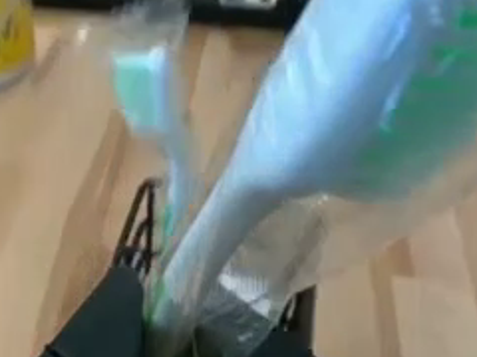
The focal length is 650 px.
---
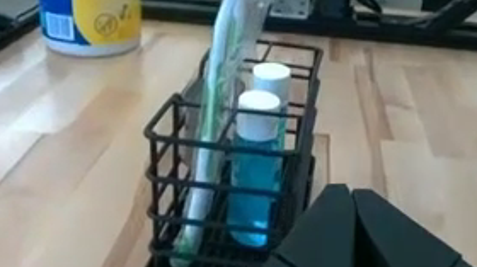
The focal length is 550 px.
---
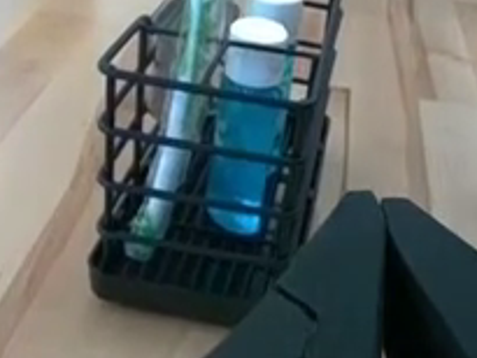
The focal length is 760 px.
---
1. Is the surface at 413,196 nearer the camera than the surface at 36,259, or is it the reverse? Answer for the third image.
The surface at 36,259
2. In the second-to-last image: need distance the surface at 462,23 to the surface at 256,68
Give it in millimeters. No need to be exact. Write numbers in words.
Five hundred twenty-six millimetres
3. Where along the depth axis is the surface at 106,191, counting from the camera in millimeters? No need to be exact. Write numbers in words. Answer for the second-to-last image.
Four hundred six millimetres
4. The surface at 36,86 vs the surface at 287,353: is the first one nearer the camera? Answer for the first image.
No
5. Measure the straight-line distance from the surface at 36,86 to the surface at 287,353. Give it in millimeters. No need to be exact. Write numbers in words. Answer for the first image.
Four hundred forty-four millimetres
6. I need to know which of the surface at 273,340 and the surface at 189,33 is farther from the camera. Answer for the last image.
The surface at 189,33
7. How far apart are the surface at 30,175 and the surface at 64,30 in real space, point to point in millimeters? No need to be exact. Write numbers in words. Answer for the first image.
One hundred ninety millimetres
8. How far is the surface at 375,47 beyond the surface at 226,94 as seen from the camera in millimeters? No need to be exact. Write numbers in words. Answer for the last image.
Two hundred eighty-seven millimetres
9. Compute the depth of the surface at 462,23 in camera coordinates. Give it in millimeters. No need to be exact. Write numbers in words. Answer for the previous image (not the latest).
Seven hundred forty-five millimetres
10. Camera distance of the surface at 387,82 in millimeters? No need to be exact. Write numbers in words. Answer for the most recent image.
Four hundred ninety-six millimetres
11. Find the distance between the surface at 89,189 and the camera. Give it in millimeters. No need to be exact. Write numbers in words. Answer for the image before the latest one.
Four hundred five millimetres
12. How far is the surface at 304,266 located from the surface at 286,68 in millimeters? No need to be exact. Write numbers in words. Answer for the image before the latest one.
Two hundred seventy millimetres
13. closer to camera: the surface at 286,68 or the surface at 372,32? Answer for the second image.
The surface at 286,68
